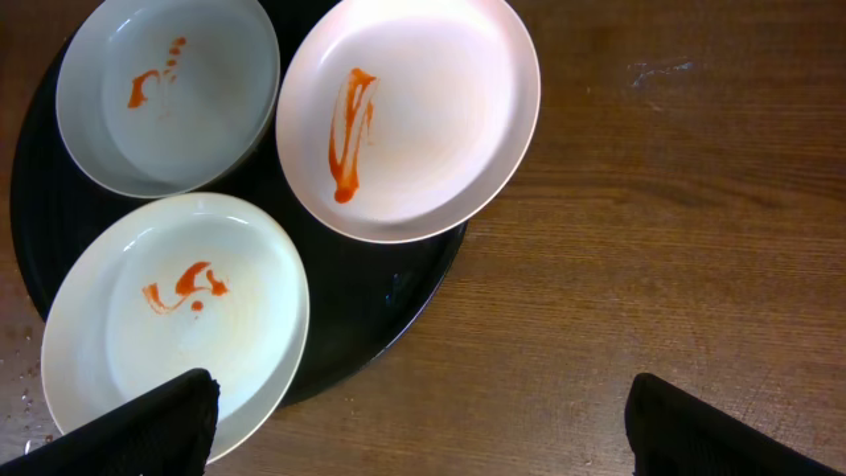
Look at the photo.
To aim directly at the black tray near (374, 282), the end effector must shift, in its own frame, down.
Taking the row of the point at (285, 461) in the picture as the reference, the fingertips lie above it.
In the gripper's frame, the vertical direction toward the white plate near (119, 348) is down.
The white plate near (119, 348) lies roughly 301 millimetres from the fingertips.
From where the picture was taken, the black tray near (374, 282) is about 303 millimetres away.
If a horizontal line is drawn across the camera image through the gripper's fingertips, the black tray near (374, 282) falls above it.
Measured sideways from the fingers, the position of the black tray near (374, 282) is 33 millimetres left.
